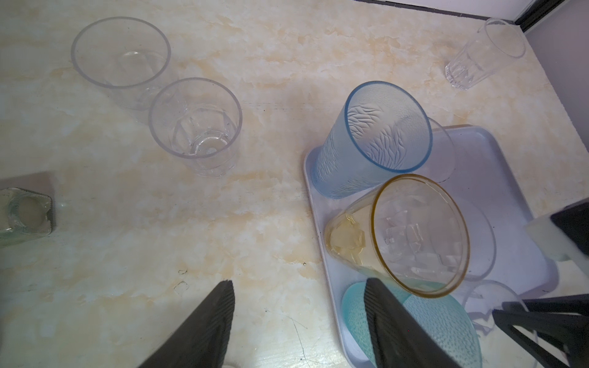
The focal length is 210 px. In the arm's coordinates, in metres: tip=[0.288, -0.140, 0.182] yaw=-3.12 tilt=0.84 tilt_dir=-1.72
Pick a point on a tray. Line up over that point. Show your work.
Tray: at (481, 180)
Going straight down, the gripper lands at: (270, 270)
Gap right in the picture ≈ 0.365 m
Gap up in the picture ≈ 0.129 m
Picture right, in the arm's axes = (cos(yaw), sin(yaw)) = (cos(-3.12), sin(-3.12)) = (-1.000, -0.022)
Picture up, in the arm's axes = (-sin(yaw), cos(yaw)) = (0.022, -1.000)
Move = gap right × picture right + gap up × picture up = 0.365 × (-1.000, -0.022) + 0.129 × (0.022, -1.000) = (-0.362, -0.137) m
New position = tip + move = (0.288, -0.140) + (-0.362, -0.137) = (-0.074, -0.277) m
Length of the move = √((-0.362)² + (-0.137)²) = 0.387 m
Lined up before the move (within 0.02 m)? 0.387 ≥ 0.02, so no
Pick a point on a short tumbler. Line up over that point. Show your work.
Short tumbler: at (121, 50)
Going straight down, the gripper lands at: (270, 270)
Gap right in the picture ≈ -0.181 m
Gap up in the picture ≈ 0.222 m
Picture right, in the arm's axes = (cos(yaw), sin(yaw)) = (cos(-3.12), sin(-3.12)) = (-1.000, -0.022)
Picture up, in the arm's axes = (-sin(yaw), cos(yaw)) = (0.022, -1.000)
Move = gap right × picture right + gap up × picture up = -0.181 × (-1.000, -0.022) + 0.222 × (0.022, -1.000) = (0.186, -0.218) m
New position = tip + move = (0.288, -0.140) + (0.186, -0.218) = (0.474, -0.358) m
Length of the move = √(0.186² + (-0.218)²) = 0.287 m
Lined up before the move (within 0.02 m)? 0.287 ≥ 0.02, so no
